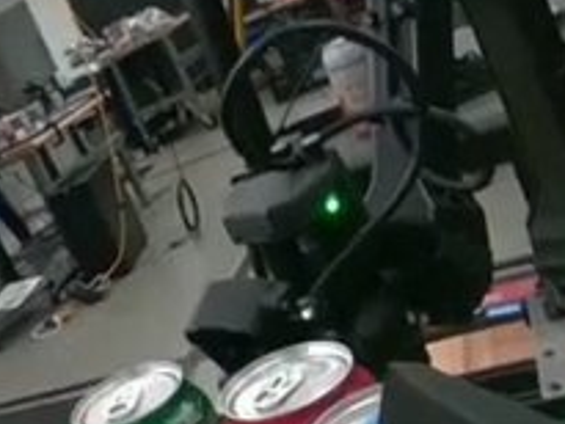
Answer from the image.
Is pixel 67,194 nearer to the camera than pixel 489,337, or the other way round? pixel 489,337
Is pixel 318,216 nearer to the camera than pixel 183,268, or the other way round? pixel 318,216
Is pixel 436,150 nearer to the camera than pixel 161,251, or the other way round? pixel 436,150
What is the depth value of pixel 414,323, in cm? about 54.4 cm
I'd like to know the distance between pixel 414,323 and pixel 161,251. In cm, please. about 431.5 cm
